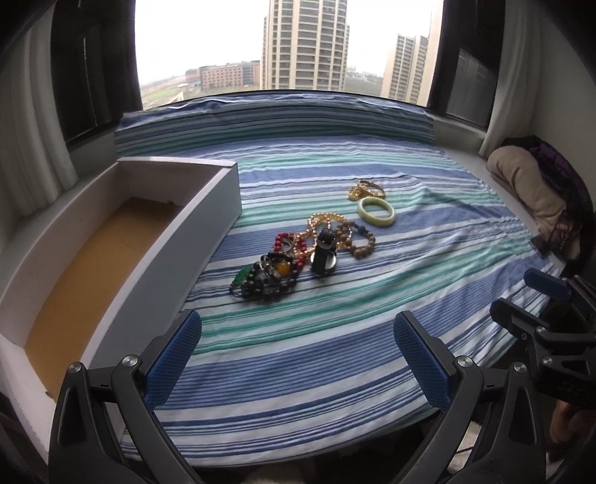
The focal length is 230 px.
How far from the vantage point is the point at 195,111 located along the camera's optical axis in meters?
0.57

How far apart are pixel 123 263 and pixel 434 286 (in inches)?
20.53

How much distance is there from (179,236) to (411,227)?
399 millimetres

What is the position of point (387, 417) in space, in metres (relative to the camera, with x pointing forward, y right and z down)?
(0.191, 0.103, 0.193)

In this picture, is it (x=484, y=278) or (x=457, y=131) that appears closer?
(x=484, y=278)

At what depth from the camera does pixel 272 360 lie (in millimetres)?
240

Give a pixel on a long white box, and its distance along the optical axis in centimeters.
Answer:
[123,261], 31.6 centimeters

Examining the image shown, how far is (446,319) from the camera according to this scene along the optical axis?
0.28m

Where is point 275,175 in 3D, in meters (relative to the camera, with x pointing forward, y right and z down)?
(0.511, -0.046, -0.161)

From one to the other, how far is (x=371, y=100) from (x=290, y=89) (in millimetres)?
315

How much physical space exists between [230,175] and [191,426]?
345mm

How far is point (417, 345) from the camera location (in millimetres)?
83

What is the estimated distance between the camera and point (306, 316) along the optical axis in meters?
0.28

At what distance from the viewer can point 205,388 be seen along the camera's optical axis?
20.8 centimetres

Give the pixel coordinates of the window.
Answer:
(298, 45)

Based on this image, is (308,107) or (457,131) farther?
(457,131)

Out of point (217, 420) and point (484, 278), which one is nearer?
point (217, 420)

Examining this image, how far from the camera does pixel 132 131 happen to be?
0.53 m

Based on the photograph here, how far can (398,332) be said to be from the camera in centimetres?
10.5
